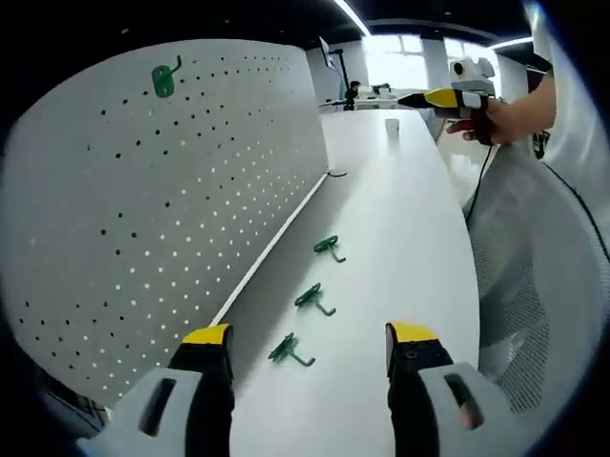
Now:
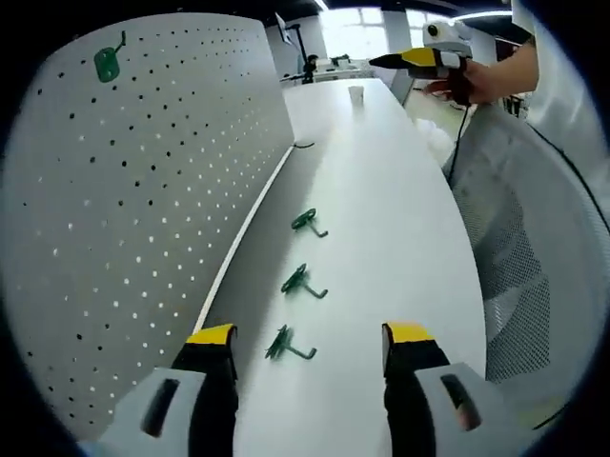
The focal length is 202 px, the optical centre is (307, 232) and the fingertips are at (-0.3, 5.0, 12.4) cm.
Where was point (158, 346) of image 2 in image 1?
[164, 345]
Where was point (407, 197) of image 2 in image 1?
[424, 232]
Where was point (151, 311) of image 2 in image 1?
[163, 315]
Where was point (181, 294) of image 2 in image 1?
[194, 306]
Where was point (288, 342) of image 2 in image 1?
[292, 349]
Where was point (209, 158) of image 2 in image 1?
[246, 179]
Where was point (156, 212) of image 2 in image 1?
[181, 231]
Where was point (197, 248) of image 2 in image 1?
[216, 267]
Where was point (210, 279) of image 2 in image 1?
[224, 296]
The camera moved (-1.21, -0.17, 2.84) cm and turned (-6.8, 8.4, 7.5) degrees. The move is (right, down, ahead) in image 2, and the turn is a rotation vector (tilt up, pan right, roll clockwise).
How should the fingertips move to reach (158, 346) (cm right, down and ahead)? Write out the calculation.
Same point in image 1: (164, 345)
Lens distortion: too large to triangulate
Depth by eye ≈ 15.2 cm
Right of the camera ≈ -16.7 cm
Down from the camera ≈ 12.8 cm
From the fingertips = (right, down, depth) − fingertips = (-16.7, 12.8, 15.2) − (-0.3, 5.0, 12.4) = (-16.4, 7.8, 2.8) cm
Between the fingers? no
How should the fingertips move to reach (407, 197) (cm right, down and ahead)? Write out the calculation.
Same point in image 1: (424, 232)
Lens distortion: too large to triangulate
Depth by eye ≈ 30.0 cm
Right of the camera ≈ 16.4 cm
Down from the camera ≈ -5.7 cm
From the fingertips = (right, down, depth) − fingertips = (16.4, -5.7, 30.0) − (-0.3, 5.0, 12.4) = (16.7, -10.7, 17.6) cm
Between the fingers? no
